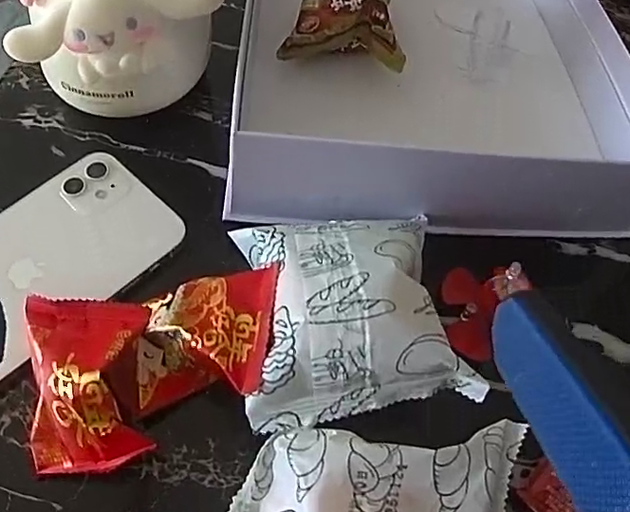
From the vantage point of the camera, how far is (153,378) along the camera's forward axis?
0.715ft

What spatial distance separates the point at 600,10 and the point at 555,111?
73mm

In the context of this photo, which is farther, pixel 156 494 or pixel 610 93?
pixel 610 93

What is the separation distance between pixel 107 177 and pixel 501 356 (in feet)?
0.702

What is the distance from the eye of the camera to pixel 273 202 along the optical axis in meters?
0.265

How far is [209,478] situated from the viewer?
0.215m

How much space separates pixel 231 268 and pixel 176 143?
0.265ft

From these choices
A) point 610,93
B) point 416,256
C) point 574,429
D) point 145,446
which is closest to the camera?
point 574,429

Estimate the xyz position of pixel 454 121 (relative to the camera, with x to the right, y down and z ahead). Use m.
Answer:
(0.082, -0.075, 0.324)

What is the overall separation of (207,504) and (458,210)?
0.171m

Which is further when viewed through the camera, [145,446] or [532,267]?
[532,267]

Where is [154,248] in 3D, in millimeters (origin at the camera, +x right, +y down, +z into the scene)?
(-71, -2, 255)

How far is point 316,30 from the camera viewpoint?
30.4cm

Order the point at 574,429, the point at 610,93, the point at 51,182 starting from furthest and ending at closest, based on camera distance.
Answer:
the point at 610,93, the point at 51,182, the point at 574,429

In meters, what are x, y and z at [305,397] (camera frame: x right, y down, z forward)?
(-0.002, 0.051, 0.203)

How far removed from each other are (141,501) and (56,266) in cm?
10.9

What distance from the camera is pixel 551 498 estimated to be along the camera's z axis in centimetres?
21.9

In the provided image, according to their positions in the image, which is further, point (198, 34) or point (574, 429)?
point (198, 34)

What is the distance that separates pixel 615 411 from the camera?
7.9 cm

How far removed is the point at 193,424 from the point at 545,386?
0.161 m

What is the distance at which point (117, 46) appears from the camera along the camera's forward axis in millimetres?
226

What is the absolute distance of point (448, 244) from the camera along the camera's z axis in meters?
0.284

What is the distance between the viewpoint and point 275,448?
0.198 metres
